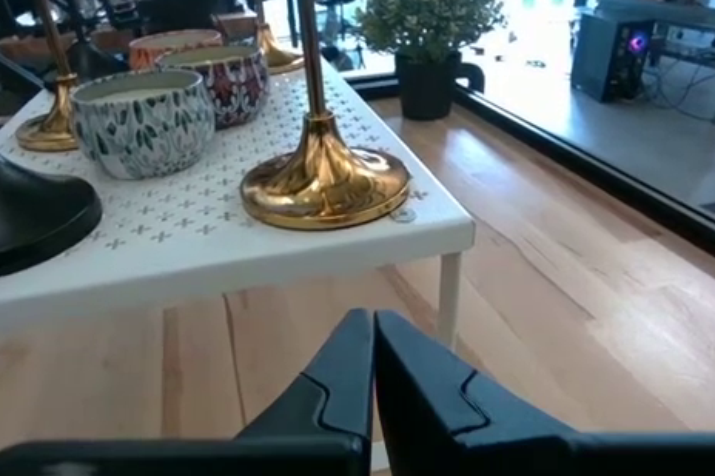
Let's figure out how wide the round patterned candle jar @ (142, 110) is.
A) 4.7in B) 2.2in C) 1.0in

B

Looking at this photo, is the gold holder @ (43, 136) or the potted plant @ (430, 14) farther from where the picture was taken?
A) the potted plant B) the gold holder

A

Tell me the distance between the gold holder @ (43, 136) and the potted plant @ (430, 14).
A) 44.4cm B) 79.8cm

A

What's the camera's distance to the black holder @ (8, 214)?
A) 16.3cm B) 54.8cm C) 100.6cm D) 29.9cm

A

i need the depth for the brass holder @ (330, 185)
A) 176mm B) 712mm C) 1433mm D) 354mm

A

